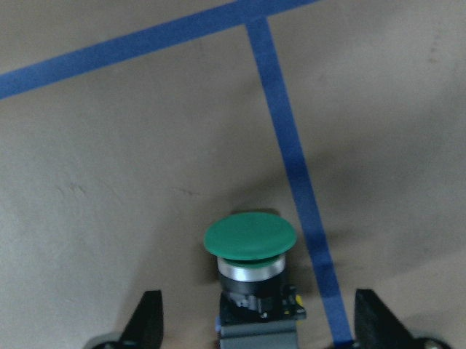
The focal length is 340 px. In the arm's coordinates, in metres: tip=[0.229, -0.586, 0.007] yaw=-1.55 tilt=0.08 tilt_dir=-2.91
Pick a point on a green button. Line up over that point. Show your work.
Green button: at (251, 235)
Where the gripper would land: (260, 296)
Error right in the image: about -0.005 m
Error up in the image: about 0.037 m
Image right, in the arm's axes = (cos(yaw), sin(yaw)) = (cos(-1.55), sin(-1.55)) = (0.021, -1.000)
Image up, in the arm's axes = (-sin(yaw), cos(yaw)) = (1.000, 0.021)
Move = error right * image right + error up * image up = -0.005 * (0.021, -1.000) + 0.037 * (1.000, 0.021) = (0.037, 0.006) m
New position = tip + move = (0.229, -0.586) + (0.037, 0.006) = (0.266, -0.580) m
Length of the move = sqrt(0.037^2 + 0.006^2) = 0.037 m
Lined up to begin with (within 0.02 m)? 0.037 >= 0.02, so no
